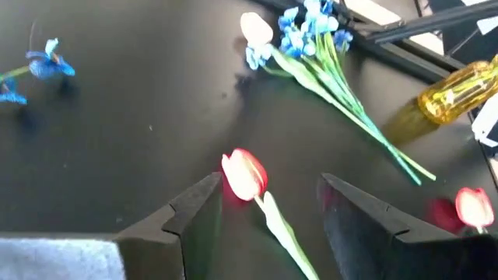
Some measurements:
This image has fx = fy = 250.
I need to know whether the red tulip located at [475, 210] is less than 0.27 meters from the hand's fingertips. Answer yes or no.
No
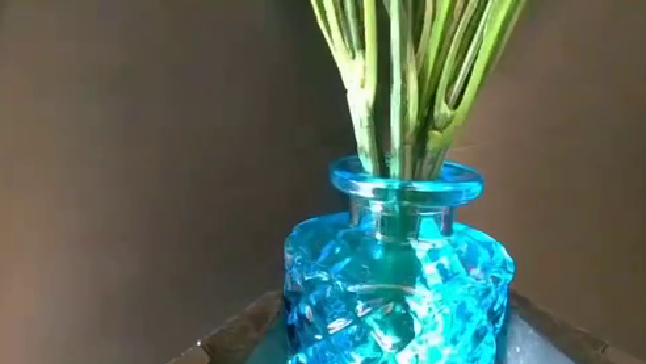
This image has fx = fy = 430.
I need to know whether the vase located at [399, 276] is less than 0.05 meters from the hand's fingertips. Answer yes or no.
Yes
